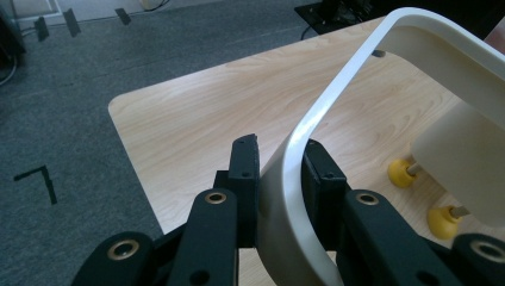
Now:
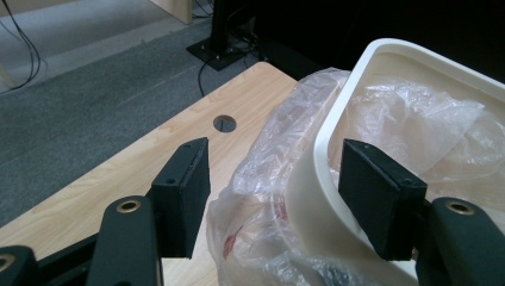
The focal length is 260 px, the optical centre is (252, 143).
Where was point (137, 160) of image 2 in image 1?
[302, 54]
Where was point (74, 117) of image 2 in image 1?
[190, 45]
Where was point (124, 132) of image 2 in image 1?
hidden
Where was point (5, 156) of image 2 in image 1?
[135, 62]
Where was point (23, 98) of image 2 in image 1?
[153, 20]
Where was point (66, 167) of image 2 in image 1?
hidden
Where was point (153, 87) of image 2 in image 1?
[259, 36]
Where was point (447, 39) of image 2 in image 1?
out of view
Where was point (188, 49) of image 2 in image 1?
[297, 9]
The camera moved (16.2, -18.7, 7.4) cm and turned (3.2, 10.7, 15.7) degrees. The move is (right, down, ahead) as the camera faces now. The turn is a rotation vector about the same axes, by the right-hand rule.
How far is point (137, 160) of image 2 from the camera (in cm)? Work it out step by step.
Match in image 1: (302, 54)
Lens distortion: small
Without the rotation = (302, 54) rotated by (-3.2, -10.7, -15.7) degrees = (230, 67)
Shift in x = 230 − 137 = 93 px
Pixels from centre = 230 − 252 = -22 px
Depth = (focal length × move right − pixels from centre × move ahead) / shift = (260 × 16.2 − (-22) × 7.4) / 93 = (4212 − (-162.8)) / 93 = 4374.8 / 93 = 47.0 cm
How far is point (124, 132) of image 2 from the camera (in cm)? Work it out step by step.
Match in image 1: hidden, so can't triangulate
Depth ≈ 128.1 cm
